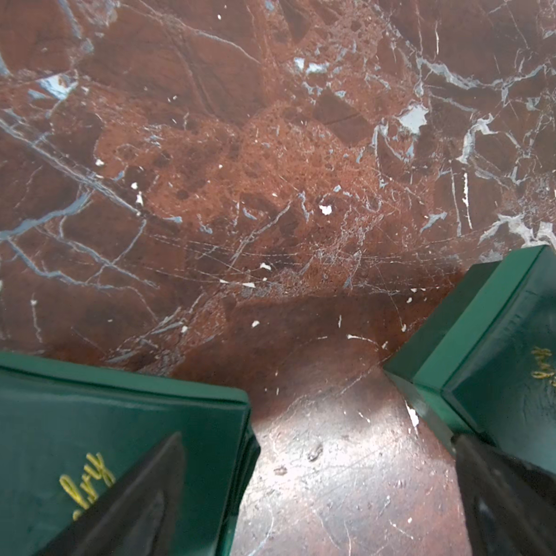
Is the larger green box seen at [507, 369] within a radius of 0.1 metres around the gripper fingertips?
A) Yes
B) No

A)

